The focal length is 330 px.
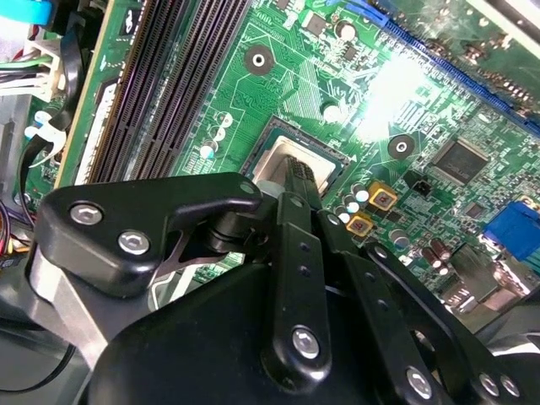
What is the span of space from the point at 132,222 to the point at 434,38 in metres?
0.104

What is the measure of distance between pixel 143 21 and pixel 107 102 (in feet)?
0.110

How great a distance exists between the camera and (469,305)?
190mm

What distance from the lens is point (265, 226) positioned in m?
0.112

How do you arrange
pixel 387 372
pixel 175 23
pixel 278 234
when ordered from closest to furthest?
pixel 387 372 < pixel 278 234 < pixel 175 23

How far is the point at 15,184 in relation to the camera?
0.170 meters

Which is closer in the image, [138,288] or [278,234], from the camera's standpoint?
[138,288]

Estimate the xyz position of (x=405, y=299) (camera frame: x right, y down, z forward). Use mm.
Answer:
(43, 32, 106)

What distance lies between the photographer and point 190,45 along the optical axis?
13.2 cm

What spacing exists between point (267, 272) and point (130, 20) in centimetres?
9.6

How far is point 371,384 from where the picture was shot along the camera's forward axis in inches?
2.72

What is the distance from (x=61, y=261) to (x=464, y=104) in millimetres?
159

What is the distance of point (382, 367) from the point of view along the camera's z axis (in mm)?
67

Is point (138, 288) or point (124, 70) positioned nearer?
point (138, 288)

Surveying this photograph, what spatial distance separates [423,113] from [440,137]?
0.048ft

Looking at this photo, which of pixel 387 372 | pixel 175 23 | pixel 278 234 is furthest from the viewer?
pixel 175 23

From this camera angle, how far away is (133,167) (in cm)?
15.9

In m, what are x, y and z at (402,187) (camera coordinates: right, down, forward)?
(0.066, -0.006, 0.165)

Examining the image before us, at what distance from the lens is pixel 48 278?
2.89 inches

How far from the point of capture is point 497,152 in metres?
0.155

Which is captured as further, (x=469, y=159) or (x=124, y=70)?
(x=469, y=159)

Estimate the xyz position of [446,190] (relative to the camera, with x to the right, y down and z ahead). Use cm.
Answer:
(8.9, -0.5, 16.6)
